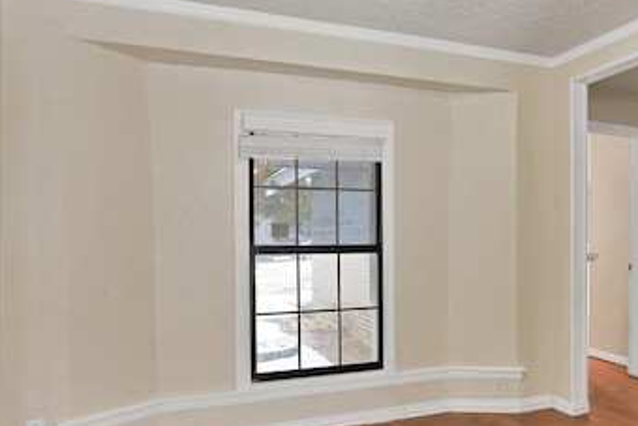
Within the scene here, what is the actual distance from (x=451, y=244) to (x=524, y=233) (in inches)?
21.1

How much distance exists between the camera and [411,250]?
3.78 m

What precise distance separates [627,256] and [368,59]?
3248mm

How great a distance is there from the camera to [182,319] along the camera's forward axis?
3.43m

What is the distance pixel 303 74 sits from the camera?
11.7ft

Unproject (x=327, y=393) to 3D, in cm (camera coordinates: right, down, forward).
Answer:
(7, 119, 360)

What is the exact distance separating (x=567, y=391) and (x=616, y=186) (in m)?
2.42

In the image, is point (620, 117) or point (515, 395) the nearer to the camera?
point (515, 395)

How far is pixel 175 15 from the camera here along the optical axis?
326cm

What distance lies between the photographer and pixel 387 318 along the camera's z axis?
12.3 ft

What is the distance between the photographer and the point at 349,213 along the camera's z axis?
12.4 ft

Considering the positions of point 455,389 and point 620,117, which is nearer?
point 455,389

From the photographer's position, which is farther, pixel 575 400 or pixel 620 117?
pixel 620 117

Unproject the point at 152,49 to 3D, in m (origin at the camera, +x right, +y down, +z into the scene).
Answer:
(-0.86, -0.87, 3.26)

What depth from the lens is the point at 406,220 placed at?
12.4 ft

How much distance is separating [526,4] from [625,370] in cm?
360

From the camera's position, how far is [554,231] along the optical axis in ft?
12.4

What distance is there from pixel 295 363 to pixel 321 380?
0.68 ft

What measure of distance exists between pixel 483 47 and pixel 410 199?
1.15 m

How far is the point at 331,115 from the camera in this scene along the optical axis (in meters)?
3.69

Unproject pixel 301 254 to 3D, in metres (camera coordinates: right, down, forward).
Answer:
(-0.10, 0.28, 3.69)
